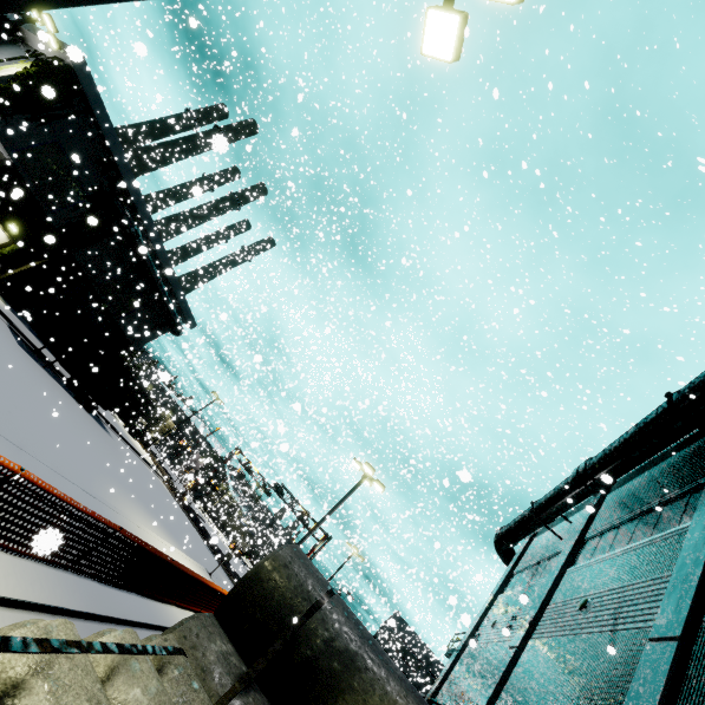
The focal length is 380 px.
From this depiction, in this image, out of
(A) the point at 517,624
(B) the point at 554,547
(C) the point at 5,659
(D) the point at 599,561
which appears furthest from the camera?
(B) the point at 554,547

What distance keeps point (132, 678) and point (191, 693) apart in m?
1.16

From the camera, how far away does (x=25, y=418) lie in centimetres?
1328

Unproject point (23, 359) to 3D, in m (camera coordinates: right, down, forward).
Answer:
(-16.82, 0.34, 19.58)

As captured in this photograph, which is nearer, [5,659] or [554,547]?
[5,659]

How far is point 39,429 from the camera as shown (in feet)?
45.7

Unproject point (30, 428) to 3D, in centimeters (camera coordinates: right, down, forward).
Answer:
(-1093, 255, 1305)

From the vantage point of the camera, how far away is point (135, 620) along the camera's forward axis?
9216 mm

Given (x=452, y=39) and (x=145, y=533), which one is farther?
(x=145, y=533)

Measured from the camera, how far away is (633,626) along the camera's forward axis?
8.66 m

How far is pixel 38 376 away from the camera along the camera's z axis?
2023 cm

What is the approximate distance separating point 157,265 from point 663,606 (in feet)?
117

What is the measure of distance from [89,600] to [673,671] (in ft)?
35.8

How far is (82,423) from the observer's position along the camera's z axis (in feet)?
73.3

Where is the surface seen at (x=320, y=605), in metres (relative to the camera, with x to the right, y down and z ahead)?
(-0.56, 4.49, 6.84)

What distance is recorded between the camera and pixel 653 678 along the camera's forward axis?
675cm

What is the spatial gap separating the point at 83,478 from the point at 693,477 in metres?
20.5

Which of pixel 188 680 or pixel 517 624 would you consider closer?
pixel 188 680

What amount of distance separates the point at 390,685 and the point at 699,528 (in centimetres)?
772

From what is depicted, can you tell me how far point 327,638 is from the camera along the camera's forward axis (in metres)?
6.47

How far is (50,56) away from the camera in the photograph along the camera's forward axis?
73.5ft

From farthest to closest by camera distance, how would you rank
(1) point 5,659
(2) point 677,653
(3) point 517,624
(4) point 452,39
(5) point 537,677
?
(3) point 517,624, (5) point 537,677, (2) point 677,653, (4) point 452,39, (1) point 5,659

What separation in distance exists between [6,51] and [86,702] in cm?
3547
